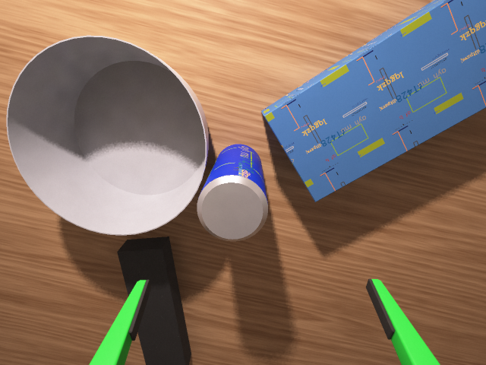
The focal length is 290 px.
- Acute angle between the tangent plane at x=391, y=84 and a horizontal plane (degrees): 0
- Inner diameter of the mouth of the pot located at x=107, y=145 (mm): 168
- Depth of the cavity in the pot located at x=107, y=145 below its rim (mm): 80
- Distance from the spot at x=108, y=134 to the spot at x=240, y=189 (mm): 199
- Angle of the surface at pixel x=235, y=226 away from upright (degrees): 90
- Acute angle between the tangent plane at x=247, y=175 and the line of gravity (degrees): 1
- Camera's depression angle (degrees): 72
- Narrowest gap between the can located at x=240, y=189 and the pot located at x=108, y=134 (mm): 4
